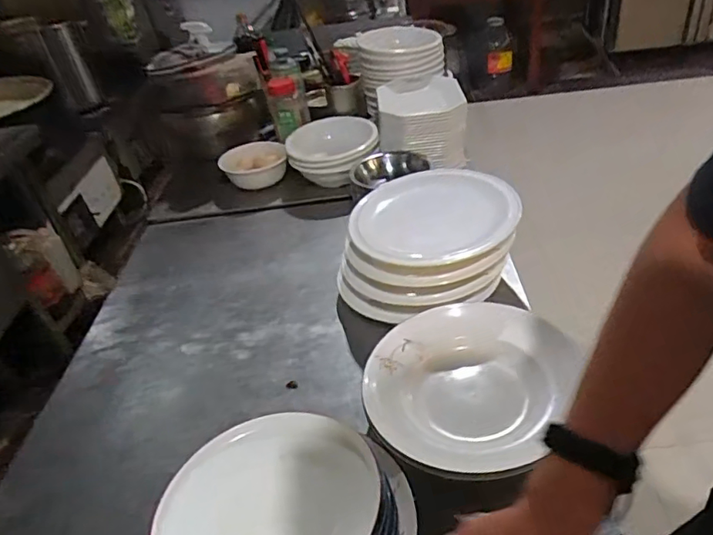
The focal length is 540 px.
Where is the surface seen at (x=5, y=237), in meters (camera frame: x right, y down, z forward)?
(-1.212, -0.096, 2.041)

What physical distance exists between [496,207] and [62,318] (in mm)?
1899

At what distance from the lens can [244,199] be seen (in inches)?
55.91

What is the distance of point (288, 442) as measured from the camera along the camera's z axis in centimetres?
63.0

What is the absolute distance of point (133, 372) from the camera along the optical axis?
3.053ft

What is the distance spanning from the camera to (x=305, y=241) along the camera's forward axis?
1221mm

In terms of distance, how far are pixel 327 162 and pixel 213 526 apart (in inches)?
36.84

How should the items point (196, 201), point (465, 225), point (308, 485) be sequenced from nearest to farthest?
point (308, 485)
point (465, 225)
point (196, 201)

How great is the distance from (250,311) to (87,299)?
64.60 inches

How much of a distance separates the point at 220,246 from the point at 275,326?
1.161 ft

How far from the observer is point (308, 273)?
3.635 feet

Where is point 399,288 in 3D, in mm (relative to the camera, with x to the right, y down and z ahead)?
(71, 35, 874)

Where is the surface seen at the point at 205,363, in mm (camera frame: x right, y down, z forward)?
(-249, 162, 923)

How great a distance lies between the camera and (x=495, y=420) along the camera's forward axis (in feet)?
2.249

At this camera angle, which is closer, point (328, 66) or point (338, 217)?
point (338, 217)

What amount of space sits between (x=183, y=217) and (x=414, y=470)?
984mm

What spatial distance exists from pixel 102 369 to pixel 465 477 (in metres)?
0.653

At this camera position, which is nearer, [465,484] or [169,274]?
[465,484]

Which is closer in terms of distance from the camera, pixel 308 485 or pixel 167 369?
pixel 308 485

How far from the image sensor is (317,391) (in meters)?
0.846

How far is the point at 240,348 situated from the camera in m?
0.947

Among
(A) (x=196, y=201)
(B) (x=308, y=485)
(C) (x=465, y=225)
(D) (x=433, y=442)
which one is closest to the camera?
(B) (x=308, y=485)

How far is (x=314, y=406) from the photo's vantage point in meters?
0.823
